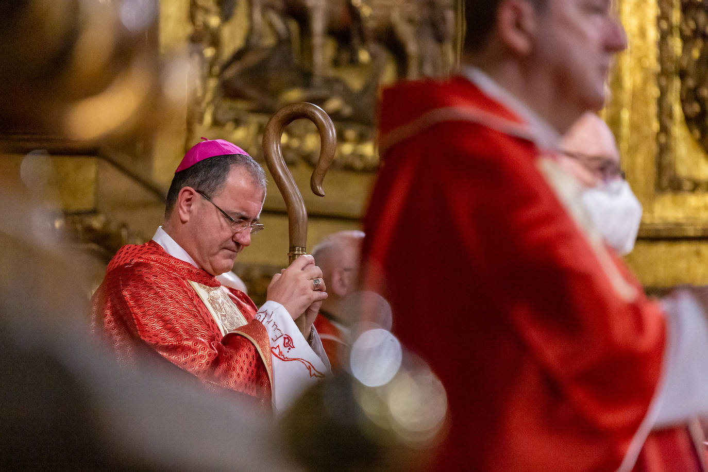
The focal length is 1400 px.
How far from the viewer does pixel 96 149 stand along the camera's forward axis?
3.26 ft

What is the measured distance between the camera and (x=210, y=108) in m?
9.84

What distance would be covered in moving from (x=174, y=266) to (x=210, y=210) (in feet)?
0.77

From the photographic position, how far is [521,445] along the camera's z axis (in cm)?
216

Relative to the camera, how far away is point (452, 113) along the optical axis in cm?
238

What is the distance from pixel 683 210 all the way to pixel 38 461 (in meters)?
12.5

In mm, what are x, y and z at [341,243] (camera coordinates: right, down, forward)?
(-71, 44, 8242)

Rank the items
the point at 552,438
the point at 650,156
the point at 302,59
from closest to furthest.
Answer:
the point at 552,438, the point at 302,59, the point at 650,156

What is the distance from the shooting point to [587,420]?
213 cm

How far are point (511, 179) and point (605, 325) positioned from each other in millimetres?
296

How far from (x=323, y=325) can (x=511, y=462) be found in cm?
513

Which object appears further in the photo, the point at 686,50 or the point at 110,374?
the point at 686,50

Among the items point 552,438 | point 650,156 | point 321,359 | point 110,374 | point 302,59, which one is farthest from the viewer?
point 650,156

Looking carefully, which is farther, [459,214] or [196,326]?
[196,326]

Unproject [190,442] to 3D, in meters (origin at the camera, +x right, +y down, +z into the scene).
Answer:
(-0.08, 0.10, 0.68)

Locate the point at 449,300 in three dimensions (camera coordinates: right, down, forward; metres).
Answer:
(0.16, 0.11, 2.31)

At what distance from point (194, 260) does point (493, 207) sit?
2.95 meters

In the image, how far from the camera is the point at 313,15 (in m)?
10.5

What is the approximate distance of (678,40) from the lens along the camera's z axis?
13047 millimetres

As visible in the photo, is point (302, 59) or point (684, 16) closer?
point (302, 59)

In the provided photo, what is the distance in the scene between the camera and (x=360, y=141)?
1068 centimetres

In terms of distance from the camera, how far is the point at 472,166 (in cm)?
229

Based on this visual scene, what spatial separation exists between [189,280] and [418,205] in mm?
2579
